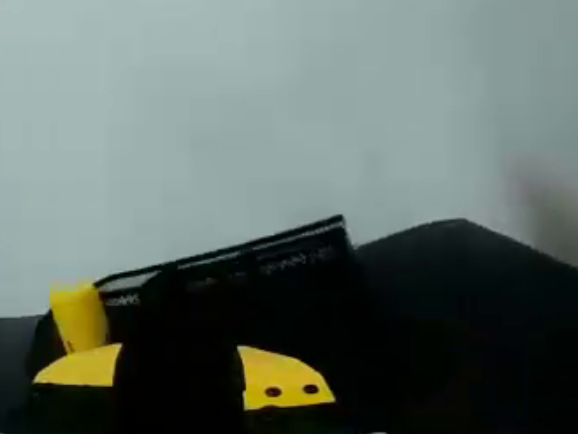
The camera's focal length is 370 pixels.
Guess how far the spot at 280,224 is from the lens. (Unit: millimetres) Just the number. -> 567
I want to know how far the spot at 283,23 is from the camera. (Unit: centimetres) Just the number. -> 51.4
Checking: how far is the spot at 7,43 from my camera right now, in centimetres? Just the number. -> 55.7
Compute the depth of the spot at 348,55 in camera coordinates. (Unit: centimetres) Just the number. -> 51.1
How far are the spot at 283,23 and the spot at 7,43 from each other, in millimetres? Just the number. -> 591
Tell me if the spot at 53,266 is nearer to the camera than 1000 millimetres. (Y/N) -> Y
